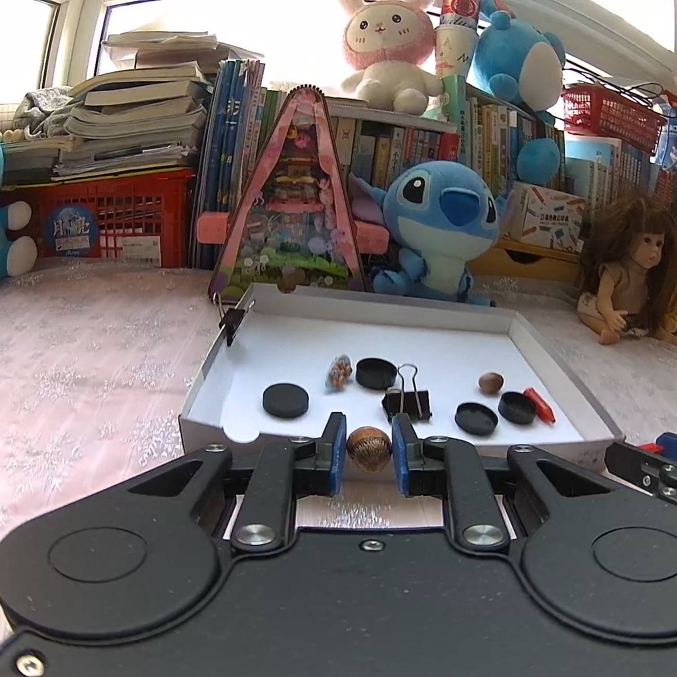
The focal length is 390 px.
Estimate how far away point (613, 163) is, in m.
0.56
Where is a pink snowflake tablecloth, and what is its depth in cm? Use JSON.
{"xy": [78, 365], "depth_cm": 26.1}
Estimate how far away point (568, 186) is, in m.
0.61
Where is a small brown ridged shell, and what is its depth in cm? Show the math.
Position in the image: (370, 449)
Endpoints: (368, 426), (368, 473)
Apparent size = 473 - 426 = 47 px
True size: about 1.7 cm
Depth = focal length * true size / apparent size = 390 * 1.7 / 47 = 14.1 cm
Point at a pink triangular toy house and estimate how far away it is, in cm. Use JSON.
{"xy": [291, 209], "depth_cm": 41.5}
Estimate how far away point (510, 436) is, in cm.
28.1
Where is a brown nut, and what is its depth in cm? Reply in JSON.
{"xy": [490, 383], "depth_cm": 32.8}
